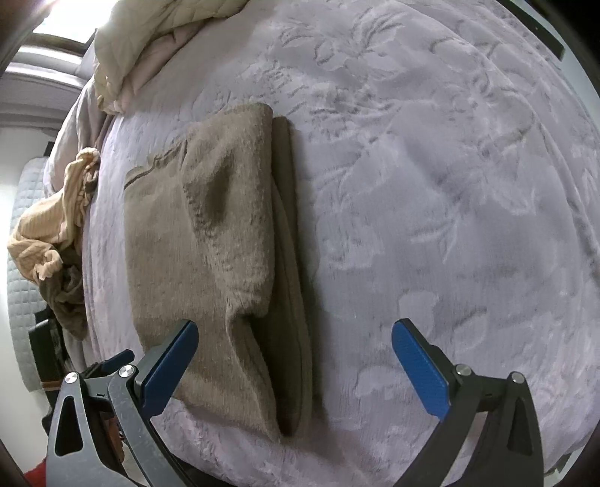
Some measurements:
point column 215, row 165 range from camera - 15.1 centimeters
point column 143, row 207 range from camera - 21.4 centimeters
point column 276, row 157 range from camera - 14.9 centimeters
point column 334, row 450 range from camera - 12.2 centimeters
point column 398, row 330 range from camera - 9.6 centimeters
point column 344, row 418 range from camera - 11.9 centimeters
